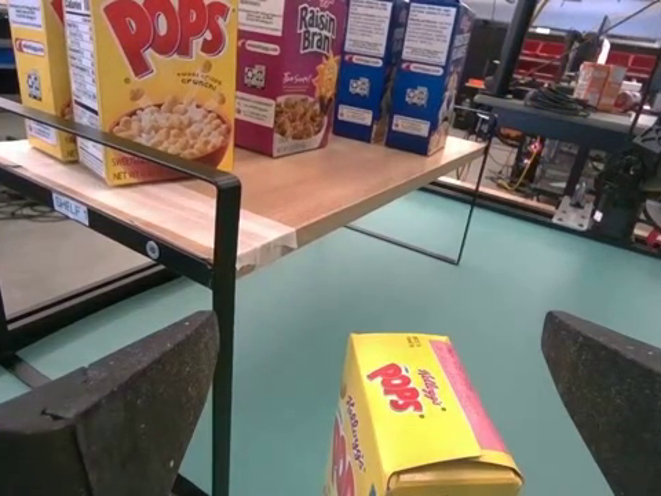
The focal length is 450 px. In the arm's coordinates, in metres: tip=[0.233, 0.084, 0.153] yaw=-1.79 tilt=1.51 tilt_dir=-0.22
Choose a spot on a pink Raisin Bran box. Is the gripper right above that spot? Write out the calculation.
Pink Raisin Bran box: at (291, 29)
Spot straight below the gripper: below the image
Gap right in the image ≈ -0.057 m
Gap up in the image ≈ 0.223 m
Image right, in the arm's axes = (cos(yaw), sin(yaw)) = (cos(-1.79), sin(-1.79)) = (-0.217, -0.976)
Image up, in the arm's axes = (-sin(yaw), cos(yaw)) = (0.976, -0.217)
Move = gap right × image right + gap up × image up = -0.057 × (-0.217, -0.976) + 0.223 × (0.976, -0.217) = (0.230, 0.007) m
Target = tip + move = (0.233, 0.084) + (0.230, 0.007) = (0.463, 0.091) m
Distance to move = √(0.230² + 0.007²) = 0.230 m
Lined up (within 0.02 m)? 0.230 ≥ 0.02, so no
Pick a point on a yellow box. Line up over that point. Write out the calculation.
Yellow box: at (33, 47)
Spot straight below the gripper: below the image
Gap right in the image ≈ -0.181 m
Gap up in the image ≈ 0.158 m
Image right, in the arm's axes = (cos(yaw), sin(yaw)) = (cos(-1.79), sin(-1.79)) = (-0.217, -0.976)
Image up, in the arm's axes = (-sin(yaw), cos(yaw)) = (0.976, -0.217)
Move = gap right × image right + gap up × image up = -0.181 × (-0.217, -0.976) + 0.158 × (0.976, -0.217) = (0.193, 0.142) m
Target = tip + move = (0.233, 0.084) + (0.193, 0.142) = (0.426, 0.226) m
Distance to move = √(0.193² + 0.142²) = 0.240 m
Lined up to begin with (within 0.02 m)? 0.240 ≥ 0.02, so no
